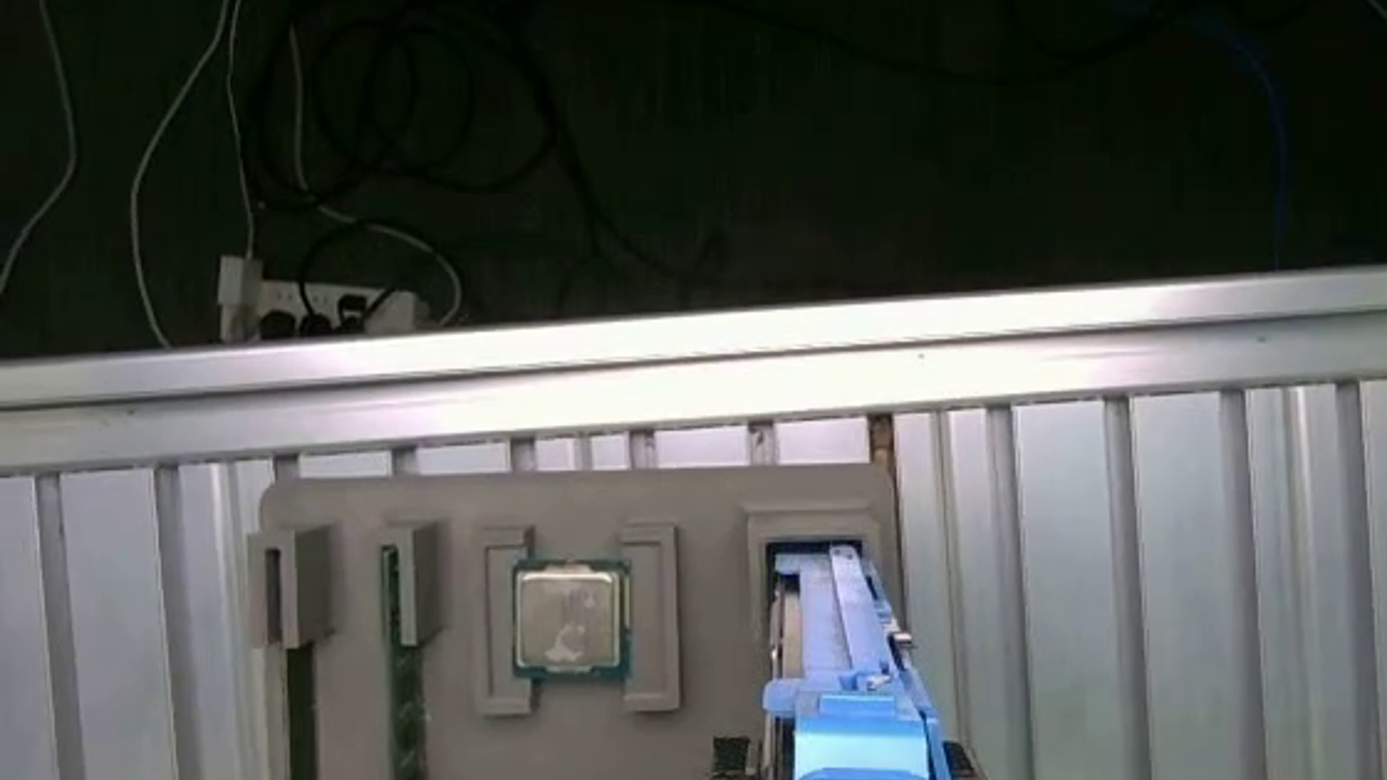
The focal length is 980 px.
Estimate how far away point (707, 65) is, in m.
1.149
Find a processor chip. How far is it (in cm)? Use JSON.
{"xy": [570, 602], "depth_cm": 30.8}
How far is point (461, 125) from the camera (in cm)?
115.0
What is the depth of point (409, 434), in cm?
32.7
